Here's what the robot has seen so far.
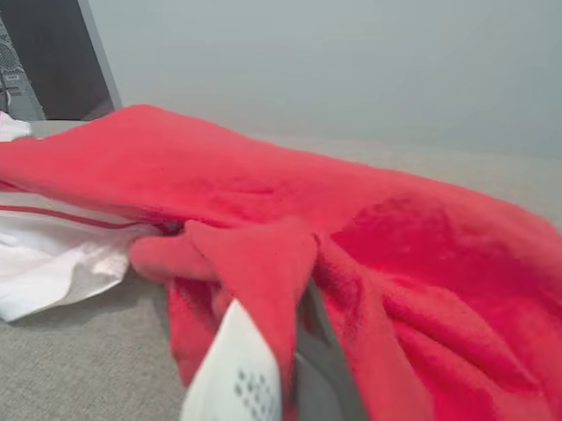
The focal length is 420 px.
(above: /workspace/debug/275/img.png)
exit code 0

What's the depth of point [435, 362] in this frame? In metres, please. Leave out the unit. 0.133
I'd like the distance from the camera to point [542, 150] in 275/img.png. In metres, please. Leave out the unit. 0.555
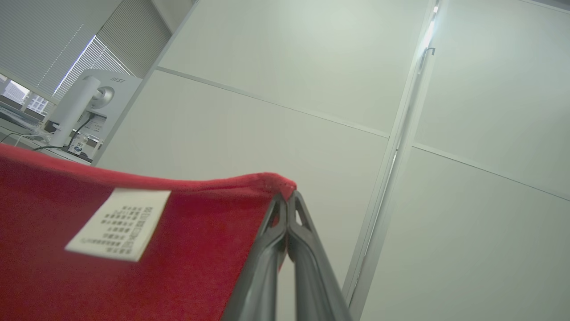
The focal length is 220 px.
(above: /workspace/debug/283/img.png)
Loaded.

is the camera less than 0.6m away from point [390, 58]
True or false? false
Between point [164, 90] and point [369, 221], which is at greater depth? point [164, 90]
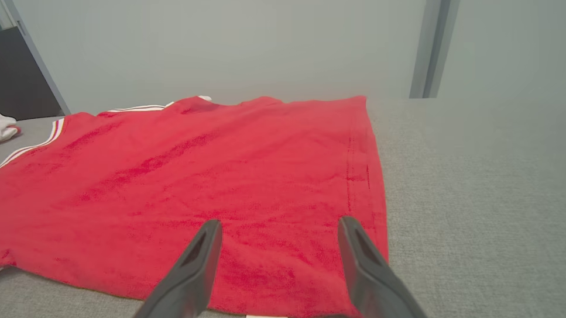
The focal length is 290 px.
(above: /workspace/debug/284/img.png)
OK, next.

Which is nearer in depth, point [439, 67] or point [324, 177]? point [324, 177]
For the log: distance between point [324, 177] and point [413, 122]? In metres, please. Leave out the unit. 0.160
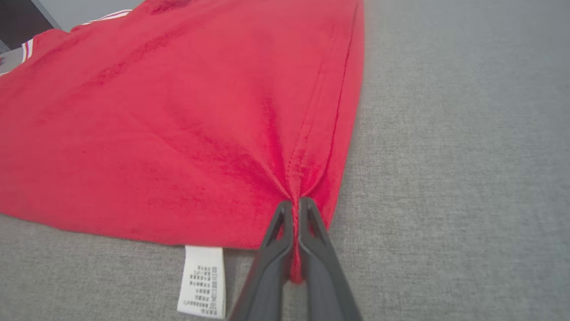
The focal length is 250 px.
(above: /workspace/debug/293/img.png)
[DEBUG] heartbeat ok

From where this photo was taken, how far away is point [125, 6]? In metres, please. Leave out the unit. 0.678
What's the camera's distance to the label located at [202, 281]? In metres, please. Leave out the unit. 0.110
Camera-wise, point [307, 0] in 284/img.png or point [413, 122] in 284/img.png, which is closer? point [413, 122] in 284/img.png
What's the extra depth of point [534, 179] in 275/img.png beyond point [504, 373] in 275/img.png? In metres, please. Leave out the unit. 0.131
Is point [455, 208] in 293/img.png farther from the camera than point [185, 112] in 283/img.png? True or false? false
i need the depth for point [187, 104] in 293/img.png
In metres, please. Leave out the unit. 0.183
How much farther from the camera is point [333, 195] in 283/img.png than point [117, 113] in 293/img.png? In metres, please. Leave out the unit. 0.494
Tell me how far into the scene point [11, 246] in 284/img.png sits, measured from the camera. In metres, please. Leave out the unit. 0.194
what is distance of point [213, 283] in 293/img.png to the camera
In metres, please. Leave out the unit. 0.108
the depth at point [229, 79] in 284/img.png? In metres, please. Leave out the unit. 0.755
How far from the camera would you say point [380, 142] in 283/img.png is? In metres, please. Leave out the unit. 0.722
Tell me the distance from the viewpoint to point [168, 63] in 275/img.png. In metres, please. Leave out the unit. 0.743
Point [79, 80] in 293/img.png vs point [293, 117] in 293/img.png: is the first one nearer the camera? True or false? false
